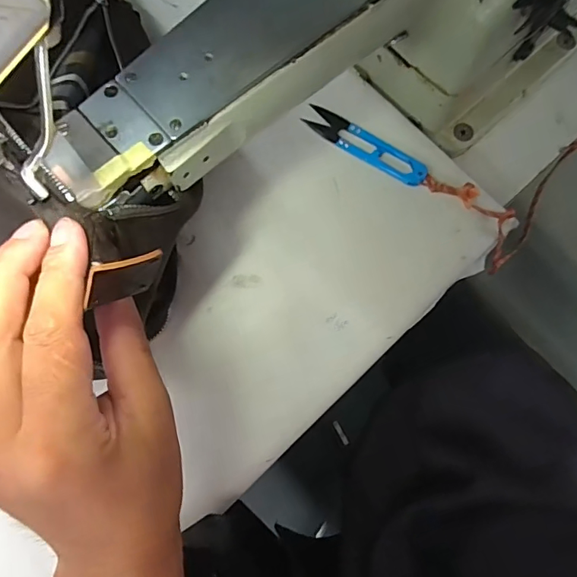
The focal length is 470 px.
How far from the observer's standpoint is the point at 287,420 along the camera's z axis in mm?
320

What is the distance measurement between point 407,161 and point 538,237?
1.213 feet

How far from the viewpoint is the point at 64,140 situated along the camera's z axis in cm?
21.1

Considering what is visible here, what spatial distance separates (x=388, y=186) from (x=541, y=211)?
0.37 metres

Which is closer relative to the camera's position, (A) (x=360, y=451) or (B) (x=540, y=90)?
(B) (x=540, y=90)

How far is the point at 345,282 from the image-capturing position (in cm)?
34.0

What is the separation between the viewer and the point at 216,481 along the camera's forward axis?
30.7cm

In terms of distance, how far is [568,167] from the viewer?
558mm

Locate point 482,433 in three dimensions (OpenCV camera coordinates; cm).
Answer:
(18.4, 13.7, 44.6)

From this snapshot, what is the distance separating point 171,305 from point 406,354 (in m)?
0.28

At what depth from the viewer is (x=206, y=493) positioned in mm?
304

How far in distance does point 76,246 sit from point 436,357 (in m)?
0.40

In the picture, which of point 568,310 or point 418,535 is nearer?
point 418,535

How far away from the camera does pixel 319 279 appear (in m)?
0.34

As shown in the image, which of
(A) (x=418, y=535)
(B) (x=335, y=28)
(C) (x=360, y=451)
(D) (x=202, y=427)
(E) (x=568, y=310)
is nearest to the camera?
(B) (x=335, y=28)

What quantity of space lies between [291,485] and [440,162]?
2.908 ft

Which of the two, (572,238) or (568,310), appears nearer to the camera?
(572,238)

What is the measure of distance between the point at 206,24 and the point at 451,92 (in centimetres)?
17.7

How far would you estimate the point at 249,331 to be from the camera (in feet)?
1.09

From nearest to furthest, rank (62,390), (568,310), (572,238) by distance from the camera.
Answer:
(62,390), (572,238), (568,310)

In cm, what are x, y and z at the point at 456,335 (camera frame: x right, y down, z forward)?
(17.3, 4.8, 48.6)

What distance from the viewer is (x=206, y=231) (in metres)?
0.35

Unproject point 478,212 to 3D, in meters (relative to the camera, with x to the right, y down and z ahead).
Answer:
(0.135, -0.054, 0.335)
